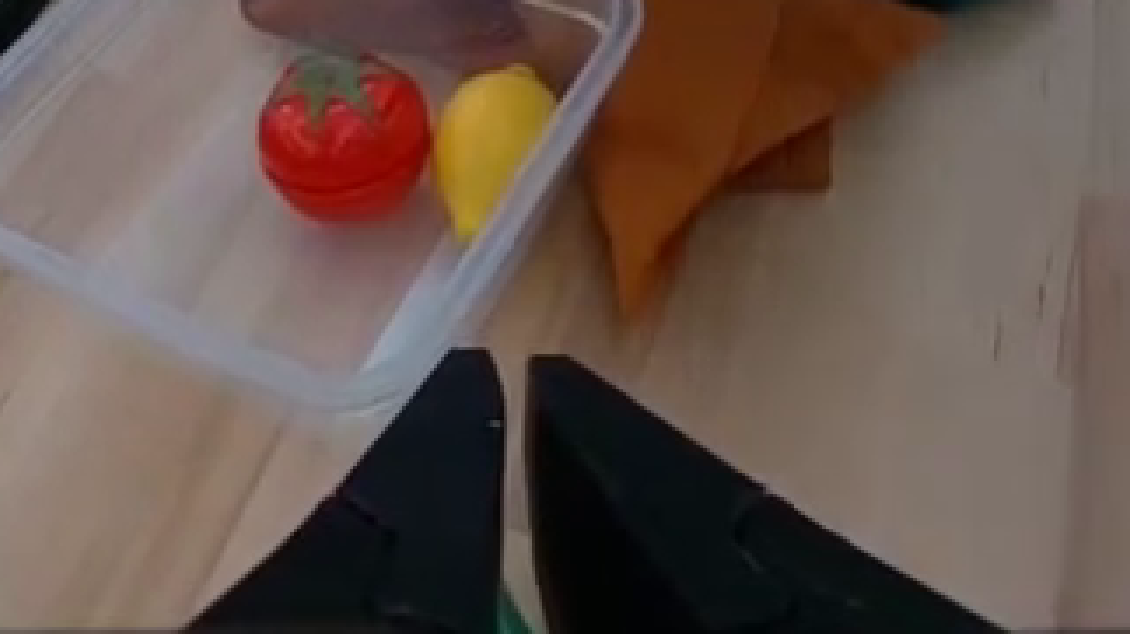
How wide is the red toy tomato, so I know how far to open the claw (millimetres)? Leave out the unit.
52
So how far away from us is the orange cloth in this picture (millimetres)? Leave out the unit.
338
